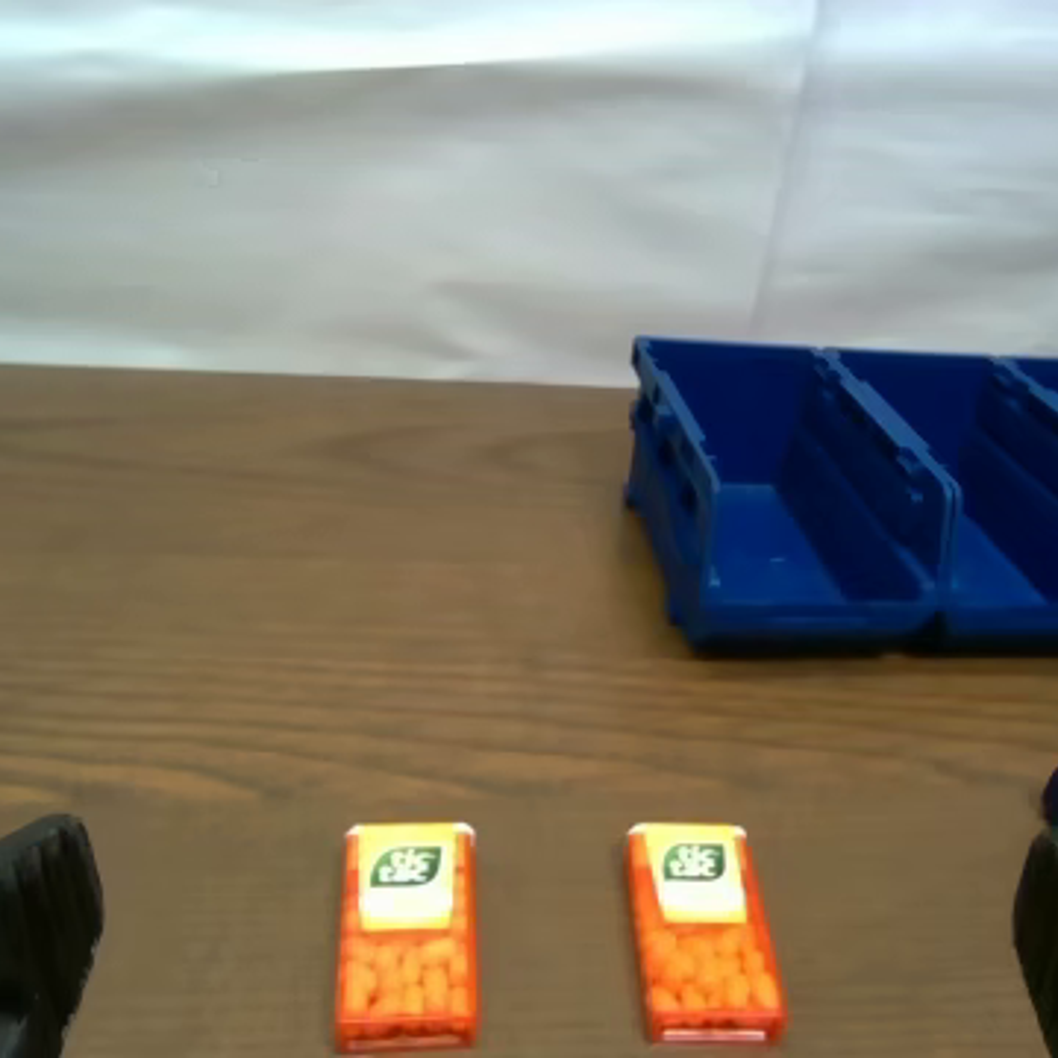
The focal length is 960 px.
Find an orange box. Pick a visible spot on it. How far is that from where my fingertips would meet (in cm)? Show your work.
Where the fingertips would meet: at (540, 884), depth ≈ 9.6 cm
Orange box: at (706, 950), depth ≈ 25.8 cm
Forward = object depth - fingertip depth = 25.8 - 9.6 = 16.2 cm
Right of the fingertips ≈ 4.6 cm
Down from the fingertips ≈ 7.8 cm
Total distance = √(forward² + right² + down²) = √(16.2² + 4.6² + 7.8²) = 18.6 cm
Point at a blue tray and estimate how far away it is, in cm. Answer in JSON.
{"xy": [927, 498], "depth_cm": 37.2}
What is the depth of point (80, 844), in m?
0.098
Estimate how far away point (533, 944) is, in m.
0.272
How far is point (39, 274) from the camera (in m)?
0.551
